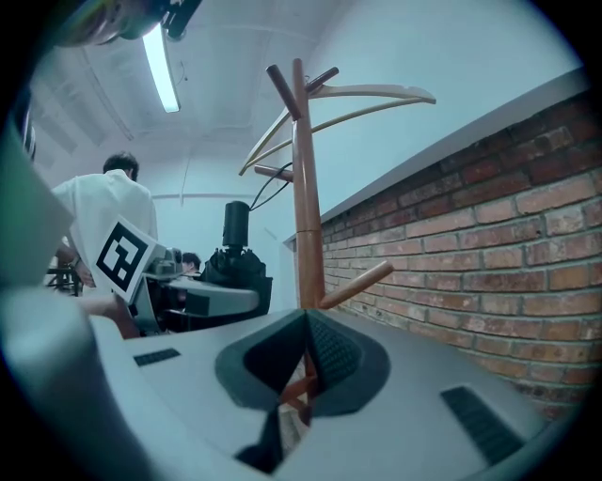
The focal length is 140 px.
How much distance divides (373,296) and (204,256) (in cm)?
196.0

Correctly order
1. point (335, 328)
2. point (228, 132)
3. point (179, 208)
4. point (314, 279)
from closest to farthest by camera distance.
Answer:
point (335, 328)
point (314, 279)
point (179, 208)
point (228, 132)

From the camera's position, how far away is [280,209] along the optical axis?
1908 millimetres

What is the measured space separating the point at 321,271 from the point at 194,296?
0.14m

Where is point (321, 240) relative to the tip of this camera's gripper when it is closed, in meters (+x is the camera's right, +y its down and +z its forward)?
(0.026, -0.051, 0.068)

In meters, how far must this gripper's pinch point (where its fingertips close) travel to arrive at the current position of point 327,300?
0.06

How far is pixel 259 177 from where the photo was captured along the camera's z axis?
6.707 feet

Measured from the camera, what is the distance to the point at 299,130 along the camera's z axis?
18.8cm

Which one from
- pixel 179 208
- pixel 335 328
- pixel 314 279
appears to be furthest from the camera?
pixel 179 208

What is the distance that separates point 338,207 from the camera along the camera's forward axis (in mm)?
677

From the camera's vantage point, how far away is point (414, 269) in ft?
1.39

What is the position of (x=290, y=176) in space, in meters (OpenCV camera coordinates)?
(-0.022, -0.091, 0.193)

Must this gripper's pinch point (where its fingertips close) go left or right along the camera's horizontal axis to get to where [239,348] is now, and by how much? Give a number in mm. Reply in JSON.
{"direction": "left", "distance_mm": 22}

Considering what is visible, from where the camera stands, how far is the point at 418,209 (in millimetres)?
408

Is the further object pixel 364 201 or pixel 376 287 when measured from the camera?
pixel 364 201

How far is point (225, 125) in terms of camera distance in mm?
1684

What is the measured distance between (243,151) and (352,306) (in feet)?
8.49

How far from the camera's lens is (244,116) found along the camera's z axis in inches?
62.94

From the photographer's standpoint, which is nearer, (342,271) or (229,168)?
(342,271)

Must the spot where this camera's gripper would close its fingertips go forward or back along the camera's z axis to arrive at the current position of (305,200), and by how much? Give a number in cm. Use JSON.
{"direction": "forward", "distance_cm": 6.9}

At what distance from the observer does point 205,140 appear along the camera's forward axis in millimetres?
1835

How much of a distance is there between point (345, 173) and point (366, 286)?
0.56 meters

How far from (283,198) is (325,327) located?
1.79 metres

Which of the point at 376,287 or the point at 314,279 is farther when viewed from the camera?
the point at 376,287

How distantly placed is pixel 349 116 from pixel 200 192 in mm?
2257

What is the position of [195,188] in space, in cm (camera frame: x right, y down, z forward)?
(-160.8, -74.4, 169.6)

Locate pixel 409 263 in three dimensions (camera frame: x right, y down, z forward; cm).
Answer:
(37.6, 8.8, 44.2)
